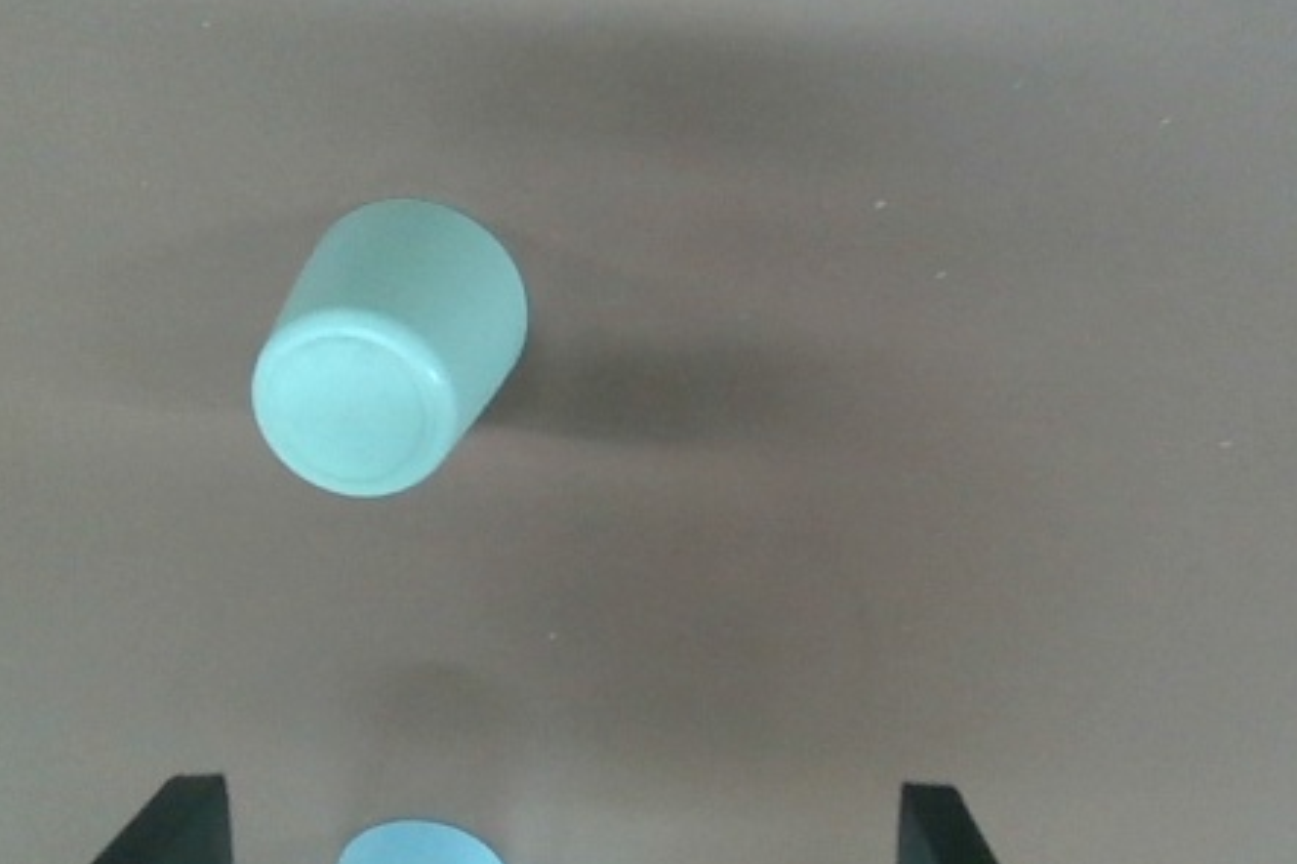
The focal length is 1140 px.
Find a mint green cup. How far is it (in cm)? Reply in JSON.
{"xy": [399, 332], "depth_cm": 30.1}
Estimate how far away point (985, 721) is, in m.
0.446
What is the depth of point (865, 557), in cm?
41.8
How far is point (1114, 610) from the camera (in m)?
0.424
